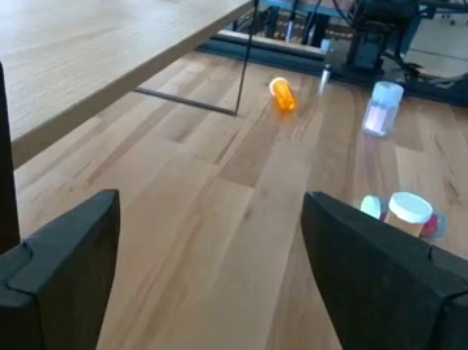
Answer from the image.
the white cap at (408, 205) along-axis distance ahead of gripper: 161 mm.
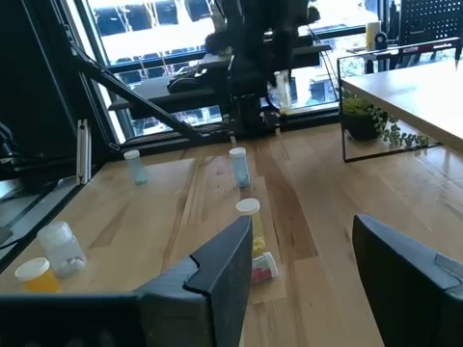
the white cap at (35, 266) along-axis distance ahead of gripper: 156 mm.
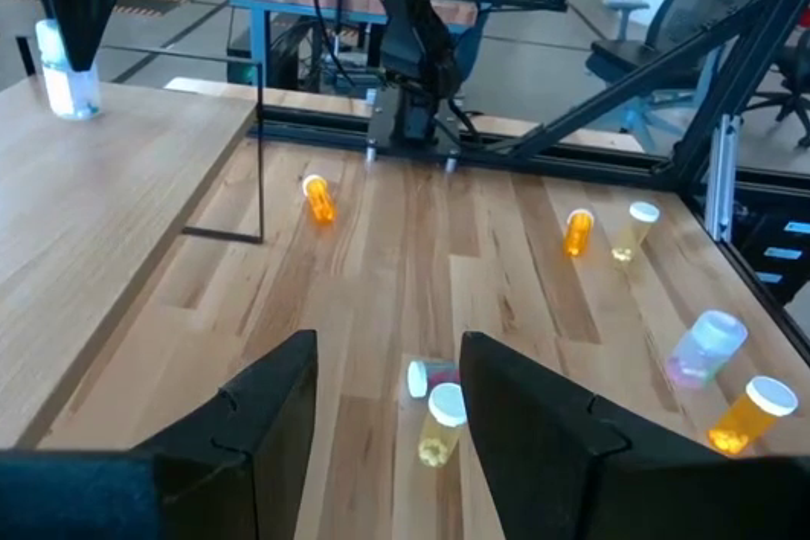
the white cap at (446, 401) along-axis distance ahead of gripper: 161 mm.
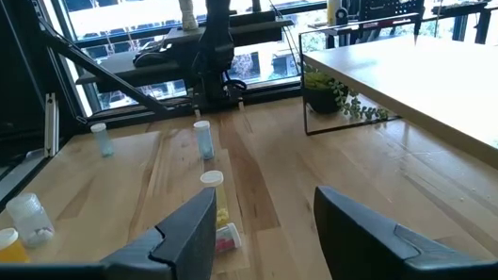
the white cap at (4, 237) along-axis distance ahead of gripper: 156 mm.
